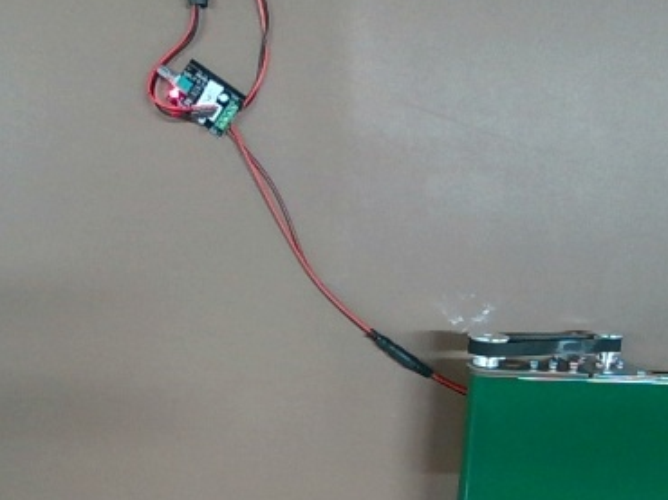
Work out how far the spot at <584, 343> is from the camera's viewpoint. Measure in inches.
20.8 in
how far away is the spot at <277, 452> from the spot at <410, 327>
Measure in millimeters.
146 mm
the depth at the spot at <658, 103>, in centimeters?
56.9 cm
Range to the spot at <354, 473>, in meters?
0.563 m
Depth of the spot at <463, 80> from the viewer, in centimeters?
54.9 cm
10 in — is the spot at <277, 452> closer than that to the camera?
No
